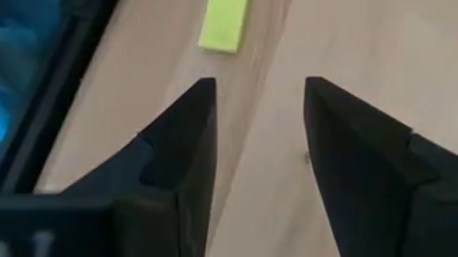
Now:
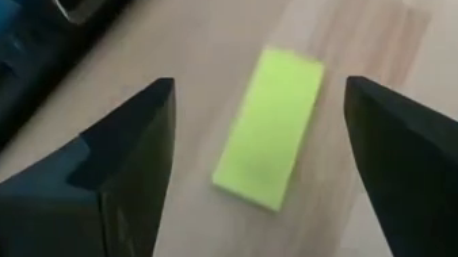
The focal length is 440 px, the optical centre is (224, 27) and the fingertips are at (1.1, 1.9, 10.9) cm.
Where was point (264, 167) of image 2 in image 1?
[225, 34]
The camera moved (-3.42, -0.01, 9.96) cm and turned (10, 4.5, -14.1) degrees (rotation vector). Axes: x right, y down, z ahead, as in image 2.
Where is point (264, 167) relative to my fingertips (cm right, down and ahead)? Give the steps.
In image 1: (225, 34)
Lens distortion: small
Without the rotation = (225, 34) rotated by (-10, -4.5, 14.1) degrees = (179, 107)
Disparity in x = 179 − 264 = -85 px
Pixels from centre = 179 − 224 = -45 px
Depth = (focal length × move right − pixels from centre × move ahead) / disparity = (440 × (-3.42) − (-45) × 9.96) / (-85) = (-1504.8 − (-448.2)) / (-85) = -1056.6 / (-85) = 12.4 cm
Right of the camera = (x − centre x) × depth / focal length = (264 − 224) × 12.4 / 440 = 1.1 cm
Down from the camera = (y − centre y) × depth / focal length = (167 − 27) × 12.4 / 440 = 3.9 cm
From the fingertips = (right, down, depth) − fingertips = (1.1, 3.9, 12.4) − (1.1, 1.9, 10.9) = (0.0, 2.0, 1.5) cm
Between the fingers? no
